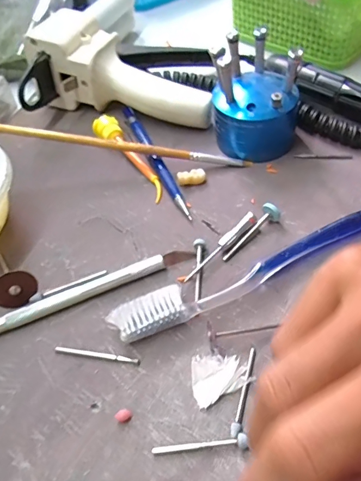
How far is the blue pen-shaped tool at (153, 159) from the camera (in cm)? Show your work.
Edge pixels: (124, 107), (191, 220)
Real span across the view ≈ 9.4 cm
Span in the image = √((191 - 124)² + (220 - 107)²) = 131 px
Focal length ≈ 410 px
Distance = focal length × real span / span in the image = 410 × 9.4 / 131 = 29.4 cm
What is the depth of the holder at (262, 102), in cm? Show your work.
Edge pixels: (258, 27), (258, 162)
Real span across the view ≈ 9.3 cm
Span in the image = 162 - 27 = 135 px
Distance = focal length × real span / span in the image = 410 × 9.3 / 135 = 28.2 cm
